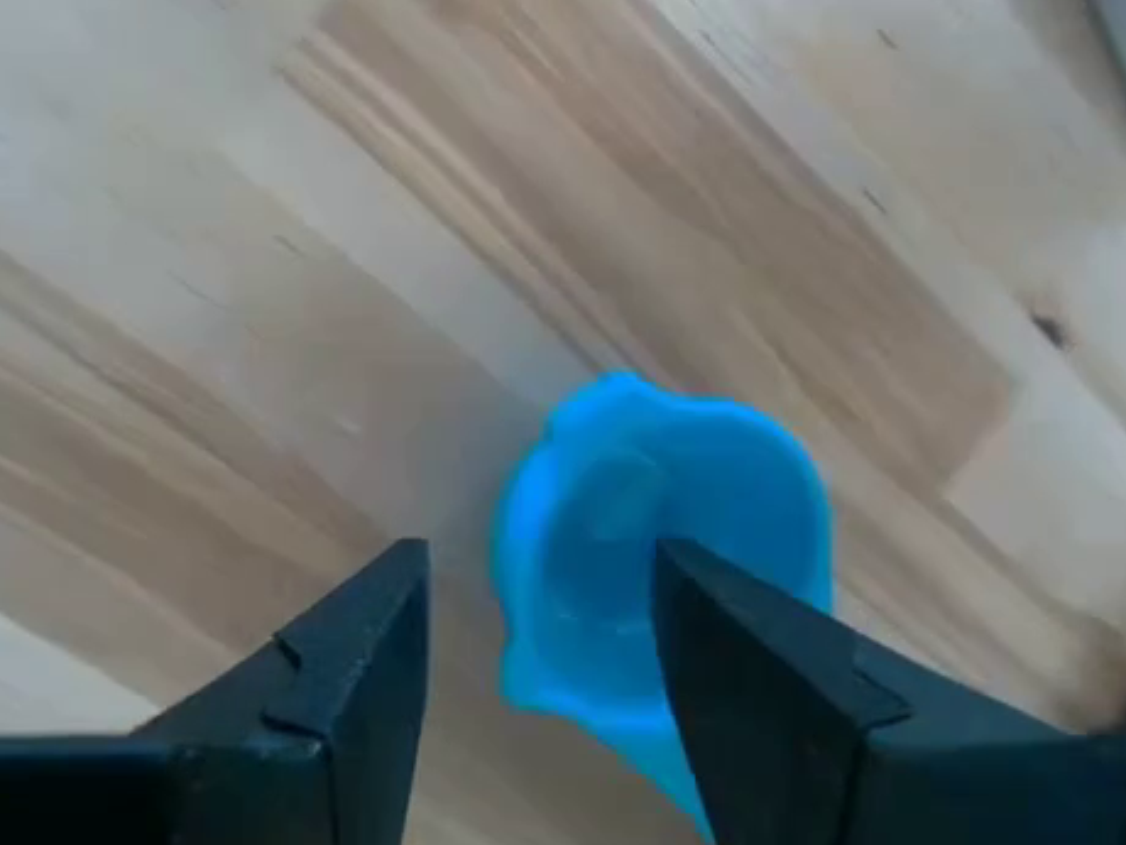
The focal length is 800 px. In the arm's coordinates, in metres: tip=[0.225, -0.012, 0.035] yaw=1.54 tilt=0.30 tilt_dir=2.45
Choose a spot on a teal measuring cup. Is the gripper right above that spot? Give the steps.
Teal measuring cup: pixel (593, 535)
Spot straight below the gripper: (480, 492)
Gap right in the picture ≈ 0.019 m
Gap up in the picture ≈ -0.006 m
Picture right, in the arm's axes = (cos(yaw), sin(yaw)) = (cos(1.54), sin(1.54)) = (0.031, 1.000)
Picture up, in the arm's axes = (-sin(yaw), cos(yaw)) = (-1.000, 0.031)
Move = gap right × picture right + gap up × picture up = 0.019 × (0.031, 1.000) + (-0.006) × (-1.000, 0.031) = (0.007, 0.019) m
Goal = tip + move = (0.225, -0.012) + (0.007, 0.019) = (0.232, 0.007) m
Length of the move = √(0.007² + 0.019²) = 0.02025 m
Lined up (within 0.02 m)? 0.02025 ≥ 0.02, so no
